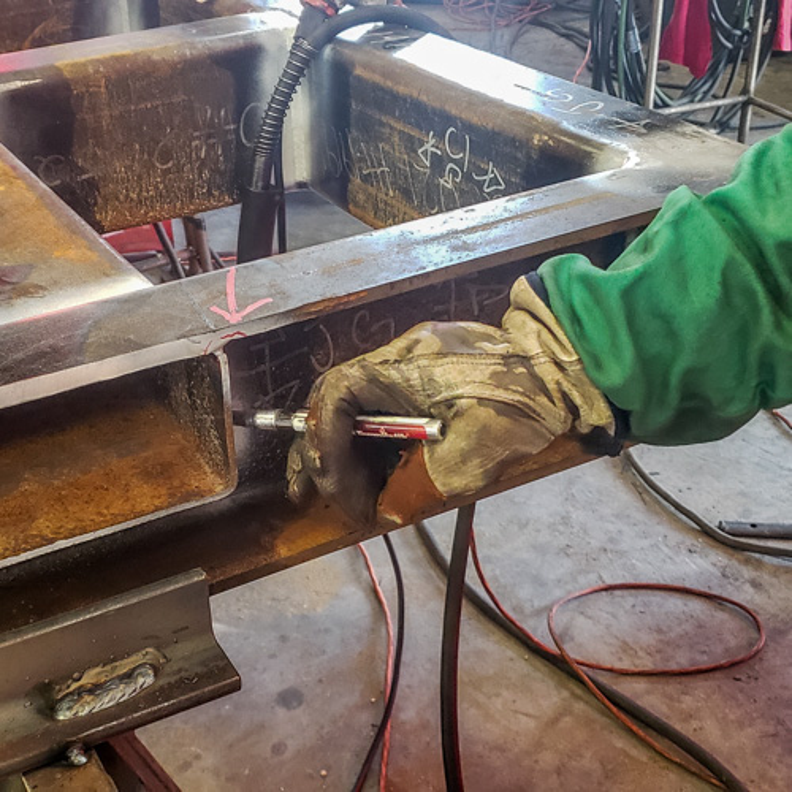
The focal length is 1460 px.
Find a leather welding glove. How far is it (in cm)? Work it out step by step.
Position in the image: (456, 392)
Endpoints: (289, 461), (580, 363)
Size in pixels = √((580 - 289)² + (461 - 363)²) = 307 px
Real size ≈ 20.0 cm
Distance = focal length × real size / size in pixels = 1460 × 20.0 / 307 = 95.1 cm
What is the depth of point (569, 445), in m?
1.049
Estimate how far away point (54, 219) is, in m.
1.028
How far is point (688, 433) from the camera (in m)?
0.987
